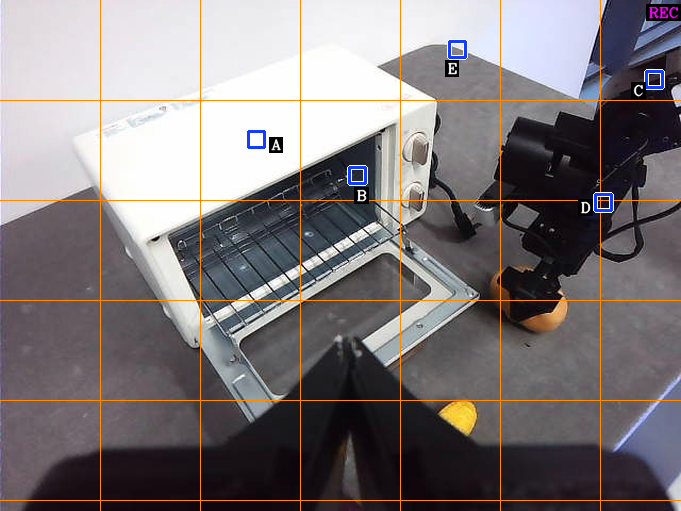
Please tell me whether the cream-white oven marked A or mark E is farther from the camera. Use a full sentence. In terms of distance to the camera, between the cream-white oven marked A and mark E the larger belongs to mark E.
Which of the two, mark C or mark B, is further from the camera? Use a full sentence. Between mark C and mark B, the more distant from the lens is mark B.
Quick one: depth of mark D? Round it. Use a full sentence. The distance between the lens and mark D is 45cm.
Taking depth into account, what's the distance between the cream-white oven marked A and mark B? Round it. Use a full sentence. The vector from the cream-white oven marked A to mark B has a length of 17cm.
